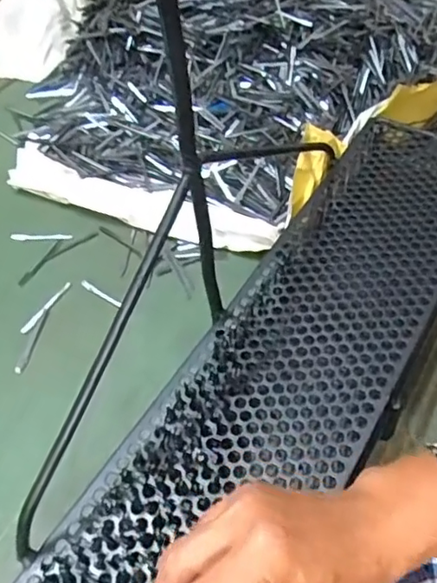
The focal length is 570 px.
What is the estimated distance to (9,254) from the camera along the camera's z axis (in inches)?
24.67

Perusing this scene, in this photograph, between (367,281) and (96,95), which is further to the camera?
(96,95)

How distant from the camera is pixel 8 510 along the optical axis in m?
0.461

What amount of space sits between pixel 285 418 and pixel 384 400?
0.070 m

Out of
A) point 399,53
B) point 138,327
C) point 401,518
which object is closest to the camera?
point 401,518

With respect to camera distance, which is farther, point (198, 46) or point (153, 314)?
point (198, 46)

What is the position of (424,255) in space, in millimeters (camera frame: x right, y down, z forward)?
(174, -30, 478)

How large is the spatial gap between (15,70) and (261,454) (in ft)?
2.377

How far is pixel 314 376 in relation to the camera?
42.1 cm

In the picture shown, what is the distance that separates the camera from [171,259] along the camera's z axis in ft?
1.943

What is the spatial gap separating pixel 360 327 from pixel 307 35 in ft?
1.589

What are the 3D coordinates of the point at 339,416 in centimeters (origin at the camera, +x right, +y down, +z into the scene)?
(8.3, 8.5, 39.9)

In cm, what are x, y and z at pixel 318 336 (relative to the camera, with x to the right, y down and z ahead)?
(7.6, 3.4, 44.1)

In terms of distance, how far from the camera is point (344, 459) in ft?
1.247

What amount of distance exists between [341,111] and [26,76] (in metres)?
0.477

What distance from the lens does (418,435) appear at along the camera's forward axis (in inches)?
17.79

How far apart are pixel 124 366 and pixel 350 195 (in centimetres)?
26.2

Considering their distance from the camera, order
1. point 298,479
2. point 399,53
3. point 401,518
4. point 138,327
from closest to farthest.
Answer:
point 401,518
point 298,479
point 138,327
point 399,53

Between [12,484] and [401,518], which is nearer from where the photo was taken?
[401,518]

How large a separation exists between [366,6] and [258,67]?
0.194m

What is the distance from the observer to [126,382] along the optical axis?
511mm

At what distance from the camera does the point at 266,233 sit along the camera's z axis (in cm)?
57.8

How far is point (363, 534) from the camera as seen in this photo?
296mm
